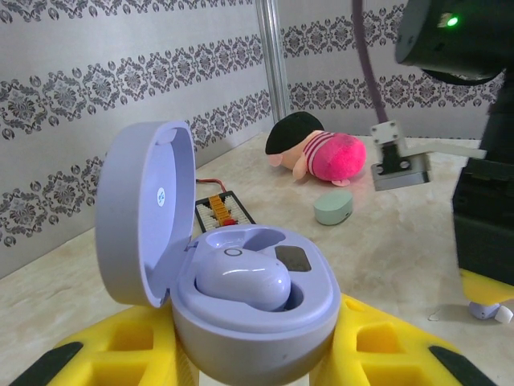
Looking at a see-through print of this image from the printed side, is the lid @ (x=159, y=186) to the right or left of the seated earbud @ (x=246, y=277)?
left
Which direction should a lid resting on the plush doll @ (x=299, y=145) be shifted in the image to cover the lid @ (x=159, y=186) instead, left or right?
left
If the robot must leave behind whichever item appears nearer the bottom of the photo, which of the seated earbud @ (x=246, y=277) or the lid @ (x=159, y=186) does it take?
the lid
